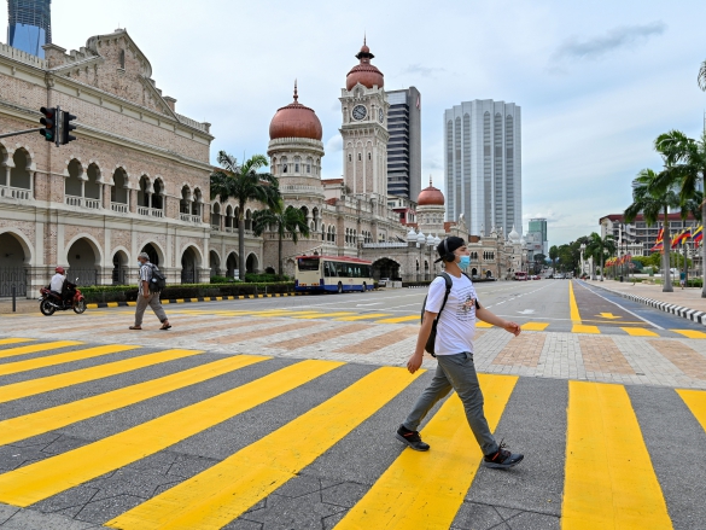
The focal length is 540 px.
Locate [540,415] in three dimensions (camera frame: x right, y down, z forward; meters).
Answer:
(1.95, 1.57, 5.59)

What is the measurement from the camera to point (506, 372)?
778 cm

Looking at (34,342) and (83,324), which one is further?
(83,324)

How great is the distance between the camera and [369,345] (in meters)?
10.3

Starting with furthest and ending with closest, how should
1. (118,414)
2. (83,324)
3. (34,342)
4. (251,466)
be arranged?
(83,324)
(34,342)
(118,414)
(251,466)

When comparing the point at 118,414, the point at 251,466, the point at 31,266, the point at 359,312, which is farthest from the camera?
the point at 31,266

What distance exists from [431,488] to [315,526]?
0.95 metres

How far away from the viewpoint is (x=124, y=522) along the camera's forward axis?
333 cm

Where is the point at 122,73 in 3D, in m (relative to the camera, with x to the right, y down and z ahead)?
(-13.97, -11.63, 32.90)

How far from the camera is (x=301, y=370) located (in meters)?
7.87

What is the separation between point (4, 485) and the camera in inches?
151

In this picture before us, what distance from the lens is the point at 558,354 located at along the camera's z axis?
939 cm

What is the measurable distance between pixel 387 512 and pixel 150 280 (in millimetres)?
10075

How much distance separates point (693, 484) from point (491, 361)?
4806 millimetres

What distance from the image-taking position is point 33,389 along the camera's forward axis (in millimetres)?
6565

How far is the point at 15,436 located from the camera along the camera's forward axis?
16.0 feet

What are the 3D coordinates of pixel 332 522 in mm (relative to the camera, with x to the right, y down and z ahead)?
(-126, 1589, 3334)

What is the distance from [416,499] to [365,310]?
53.5 feet

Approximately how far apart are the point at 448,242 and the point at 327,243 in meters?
54.1

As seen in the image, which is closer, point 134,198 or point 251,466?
point 251,466

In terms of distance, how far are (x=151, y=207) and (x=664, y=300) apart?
30432 millimetres

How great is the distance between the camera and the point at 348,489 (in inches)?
149

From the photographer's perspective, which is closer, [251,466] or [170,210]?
[251,466]
